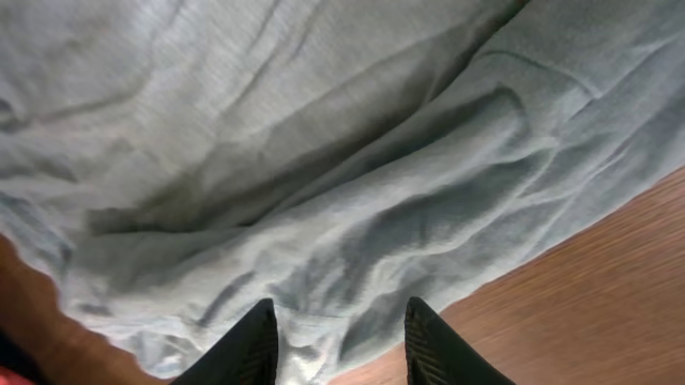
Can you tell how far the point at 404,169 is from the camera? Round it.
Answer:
0.12 metres.
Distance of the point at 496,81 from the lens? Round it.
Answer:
0.11 metres.
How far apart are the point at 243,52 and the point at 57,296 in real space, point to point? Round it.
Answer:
0.17 metres.
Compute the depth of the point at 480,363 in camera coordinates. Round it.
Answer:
0.06 metres.
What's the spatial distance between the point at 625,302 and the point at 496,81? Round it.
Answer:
0.11 metres.
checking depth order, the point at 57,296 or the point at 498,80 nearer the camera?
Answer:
The point at 498,80.
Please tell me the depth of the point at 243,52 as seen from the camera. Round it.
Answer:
0.12 metres.
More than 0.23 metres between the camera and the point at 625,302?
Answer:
No.
